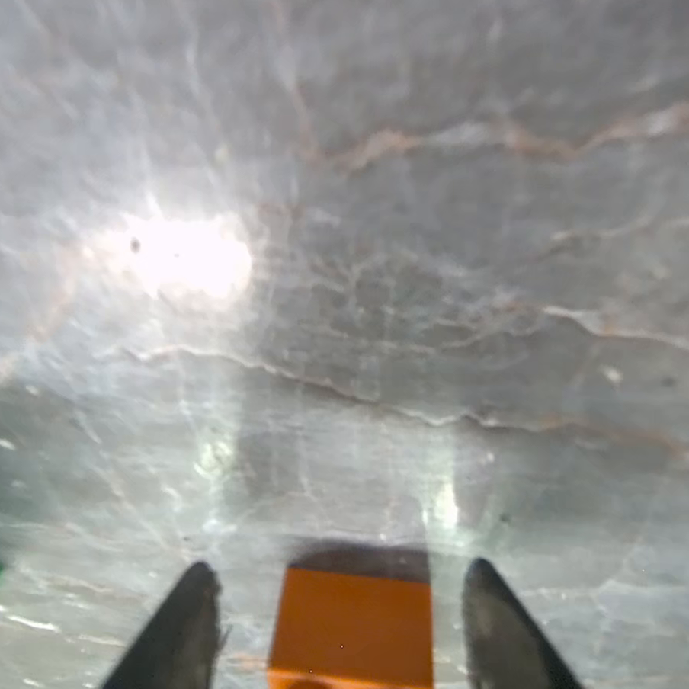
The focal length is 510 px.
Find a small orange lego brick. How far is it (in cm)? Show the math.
Position in the image: (352, 629)
Opposite edges: (270, 652), (433, 652)
Apparent size = 433 - 270 = 163 px
Real size: about 3.1 cm
Distance = focal length * real size / apparent size = 510 * 3.1 / 163 = 9.7 cm
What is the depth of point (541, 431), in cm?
8.3
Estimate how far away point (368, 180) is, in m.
0.06
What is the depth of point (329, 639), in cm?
9.9
